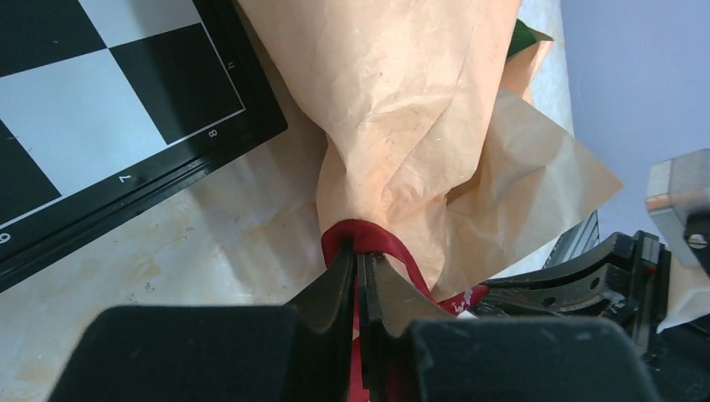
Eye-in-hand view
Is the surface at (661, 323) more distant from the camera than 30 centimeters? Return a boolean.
false

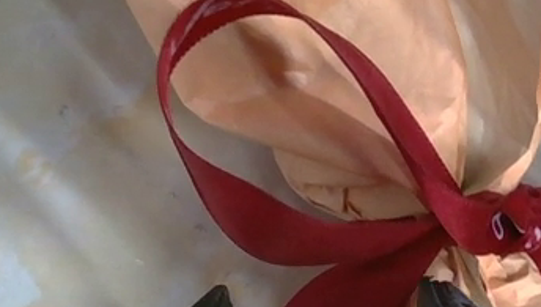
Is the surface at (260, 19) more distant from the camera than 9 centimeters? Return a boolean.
true

